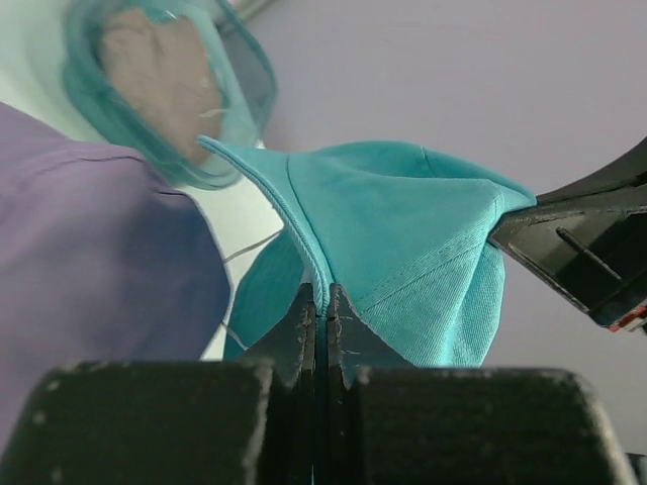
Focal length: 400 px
> From this vantage point, how far off is pixel <622, 146>? Roughly is fine.
55 cm
> Please tell me the depth of pixel <154, 188> as seen from the camera. Roughly is fine.
20 cm
> What's the distance to pixel <617, 19> from the camera position? Roughly is fine.
53 cm
> How much distance separates the camera from pixel <346, 301>? Roughly is fine.
12 cm
> Which object has the greater depth, pixel <623, 327> or pixel <481, 69>?
Pixel <481, 69>
